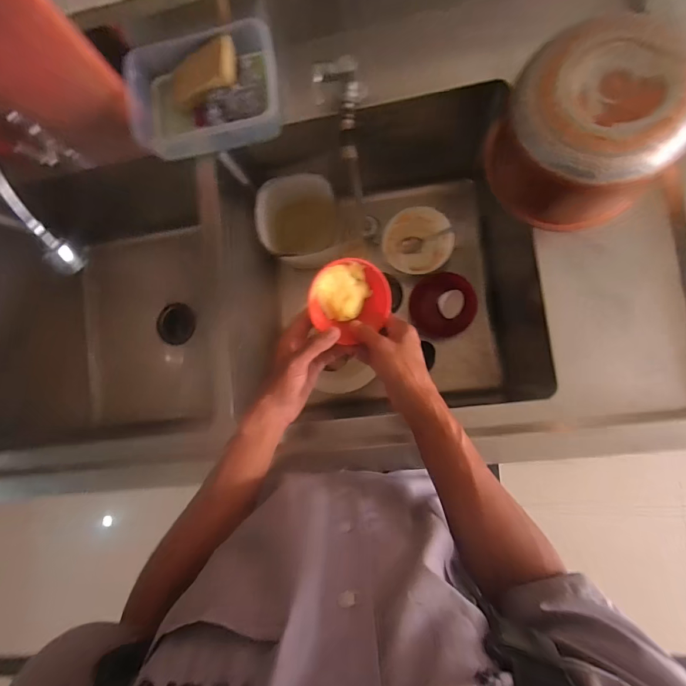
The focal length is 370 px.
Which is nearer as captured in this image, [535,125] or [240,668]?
[240,668]

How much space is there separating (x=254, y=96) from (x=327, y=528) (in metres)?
0.637

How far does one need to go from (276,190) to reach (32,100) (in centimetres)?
44.1

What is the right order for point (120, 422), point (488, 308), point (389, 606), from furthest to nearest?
1. point (120, 422)
2. point (488, 308)
3. point (389, 606)

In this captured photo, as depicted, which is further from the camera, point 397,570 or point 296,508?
point 296,508

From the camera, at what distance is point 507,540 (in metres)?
0.371

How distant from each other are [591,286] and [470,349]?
36.8 cm

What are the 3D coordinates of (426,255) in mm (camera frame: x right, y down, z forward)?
(188, -197, 845)

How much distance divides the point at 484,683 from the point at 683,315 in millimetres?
556

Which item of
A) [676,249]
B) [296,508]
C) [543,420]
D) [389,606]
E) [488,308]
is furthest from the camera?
[488,308]

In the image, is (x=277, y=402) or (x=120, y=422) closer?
(x=277, y=402)

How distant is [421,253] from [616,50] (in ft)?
1.531

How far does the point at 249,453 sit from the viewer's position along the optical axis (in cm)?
43.6

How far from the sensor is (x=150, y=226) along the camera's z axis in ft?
2.924

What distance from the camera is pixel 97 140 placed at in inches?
28.76

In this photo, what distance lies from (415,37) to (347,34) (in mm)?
122

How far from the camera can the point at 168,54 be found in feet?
2.031

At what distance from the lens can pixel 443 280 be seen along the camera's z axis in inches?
33.41

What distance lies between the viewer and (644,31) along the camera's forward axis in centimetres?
41.9

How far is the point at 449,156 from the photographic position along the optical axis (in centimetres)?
76.6

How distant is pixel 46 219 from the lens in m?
0.680

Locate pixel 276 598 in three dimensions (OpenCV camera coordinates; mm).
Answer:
(-41, 159, 232)

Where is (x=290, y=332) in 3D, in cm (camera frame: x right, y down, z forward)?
(-7.0, -1.4, 49.6)
